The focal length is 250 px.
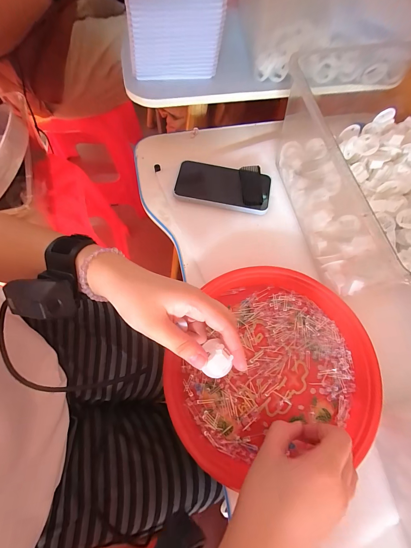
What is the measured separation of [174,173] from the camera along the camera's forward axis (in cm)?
40.1

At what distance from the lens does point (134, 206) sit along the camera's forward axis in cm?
101.8

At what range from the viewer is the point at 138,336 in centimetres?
38.3

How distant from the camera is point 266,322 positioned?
1.046ft

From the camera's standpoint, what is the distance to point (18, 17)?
409mm

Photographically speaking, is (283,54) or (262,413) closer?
(262,413)

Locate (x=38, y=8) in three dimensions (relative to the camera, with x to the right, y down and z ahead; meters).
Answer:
(-0.272, -0.434, 0.405)

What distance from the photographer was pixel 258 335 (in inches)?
12.38

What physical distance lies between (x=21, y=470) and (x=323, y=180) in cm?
53.5

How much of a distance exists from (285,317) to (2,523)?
1.169 feet

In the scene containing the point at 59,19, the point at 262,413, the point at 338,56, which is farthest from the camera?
the point at 59,19

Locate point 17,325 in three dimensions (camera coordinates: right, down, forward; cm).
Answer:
(-22.2, 6.1, 29.3)

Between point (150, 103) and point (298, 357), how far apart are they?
429mm

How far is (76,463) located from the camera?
32.9cm

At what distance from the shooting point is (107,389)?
0.372 metres

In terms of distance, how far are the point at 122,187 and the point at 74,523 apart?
92.7cm

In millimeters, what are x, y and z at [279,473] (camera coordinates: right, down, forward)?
(59, 159, 197)

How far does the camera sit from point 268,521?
7.12 inches

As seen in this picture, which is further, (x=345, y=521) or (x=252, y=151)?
(x=252, y=151)

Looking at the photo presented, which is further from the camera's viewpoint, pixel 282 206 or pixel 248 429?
pixel 282 206

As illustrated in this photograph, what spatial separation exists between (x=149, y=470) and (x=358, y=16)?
69.1cm

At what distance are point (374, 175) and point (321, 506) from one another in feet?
1.383

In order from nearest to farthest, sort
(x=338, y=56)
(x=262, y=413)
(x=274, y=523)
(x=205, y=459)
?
1. (x=274, y=523)
2. (x=205, y=459)
3. (x=262, y=413)
4. (x=338, y=56)
